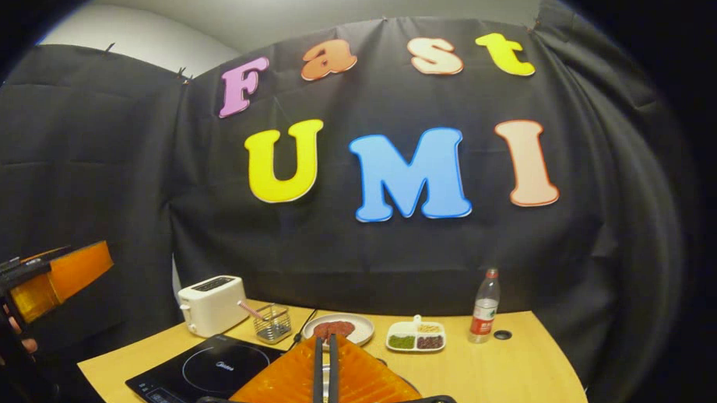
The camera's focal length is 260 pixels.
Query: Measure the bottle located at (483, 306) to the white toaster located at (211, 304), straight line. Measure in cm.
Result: Approximately 73.9 centimetres.
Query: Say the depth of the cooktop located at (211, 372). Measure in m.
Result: The camera is 0.323 metres from the cooktop located at (211, 372).
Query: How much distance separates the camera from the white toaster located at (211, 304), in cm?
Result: It's about 56.5 centimetres away.
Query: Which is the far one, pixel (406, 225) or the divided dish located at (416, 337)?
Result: My answer is pixel (406, 225).
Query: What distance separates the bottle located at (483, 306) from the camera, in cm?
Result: Somewhere near 51.6 centimetres.
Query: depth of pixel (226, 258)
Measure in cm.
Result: Roughly 92.6 centimetres.
